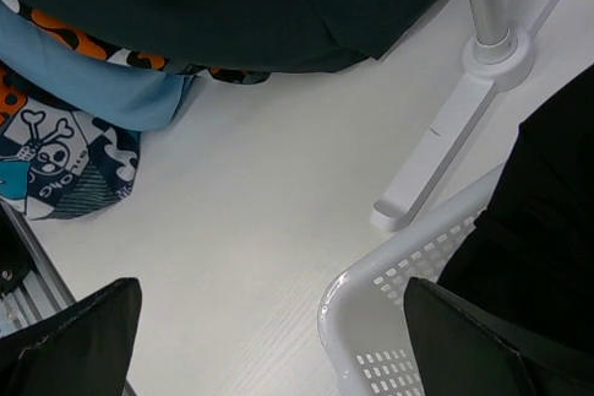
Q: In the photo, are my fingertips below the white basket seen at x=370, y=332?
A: No.
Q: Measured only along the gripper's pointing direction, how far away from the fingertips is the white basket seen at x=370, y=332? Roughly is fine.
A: Approx. 84 mm.
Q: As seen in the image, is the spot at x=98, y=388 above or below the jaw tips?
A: The spot at x=98, y=388 appears below the jaw tips in the image.
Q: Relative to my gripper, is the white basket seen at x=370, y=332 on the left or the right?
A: Confirmed: right.
